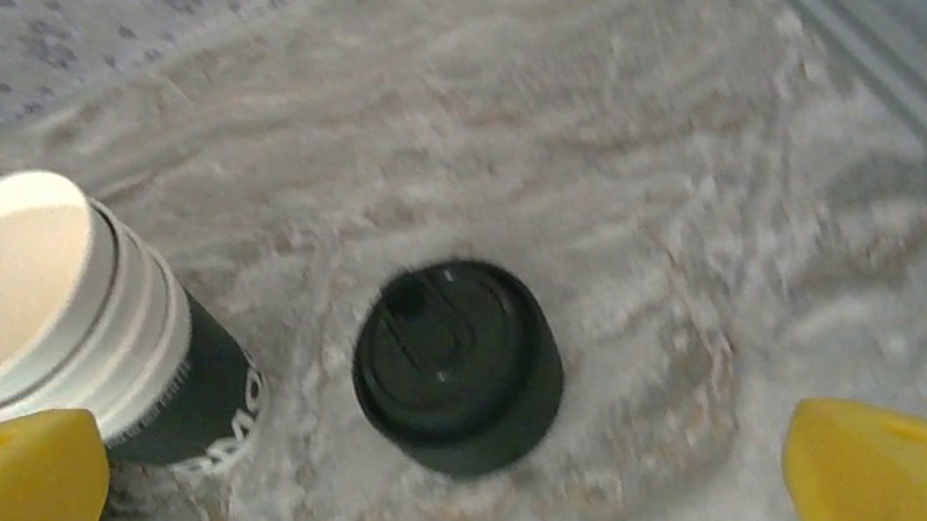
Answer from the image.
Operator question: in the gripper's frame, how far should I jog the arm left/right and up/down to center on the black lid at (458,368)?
right: 0.8cm, down: 12.1cm

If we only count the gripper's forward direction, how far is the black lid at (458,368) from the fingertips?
15.4cm

